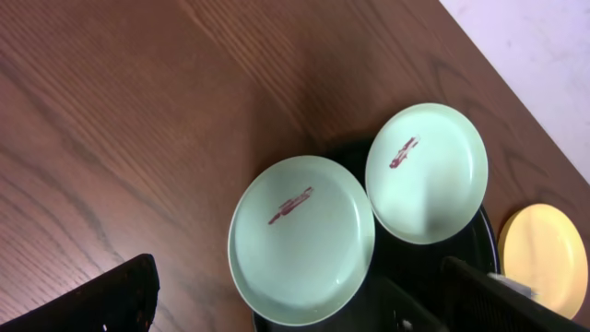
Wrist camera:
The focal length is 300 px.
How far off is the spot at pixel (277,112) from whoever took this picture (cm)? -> 38.1cm
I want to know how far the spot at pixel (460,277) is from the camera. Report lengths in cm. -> 8.3cm
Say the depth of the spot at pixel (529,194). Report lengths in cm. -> 49.9cm
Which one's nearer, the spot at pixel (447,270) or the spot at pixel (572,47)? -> The spot at pixel (447,270)
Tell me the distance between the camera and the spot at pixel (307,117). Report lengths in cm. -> 39.3cm
